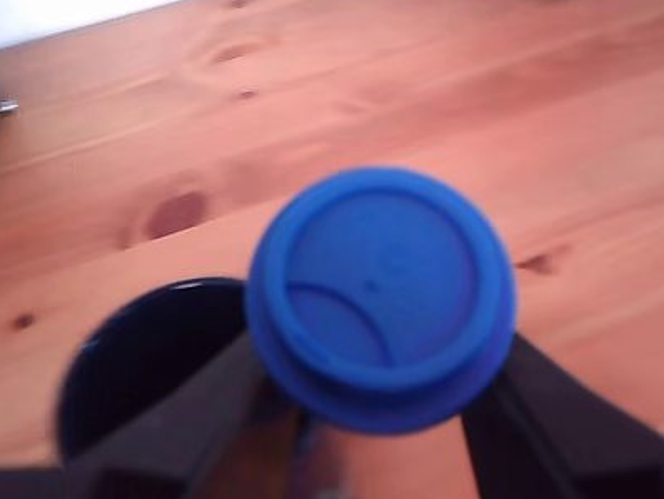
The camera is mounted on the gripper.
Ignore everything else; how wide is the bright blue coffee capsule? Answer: 3.5 centimetres
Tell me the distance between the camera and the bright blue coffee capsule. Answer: 9.6 centimetres
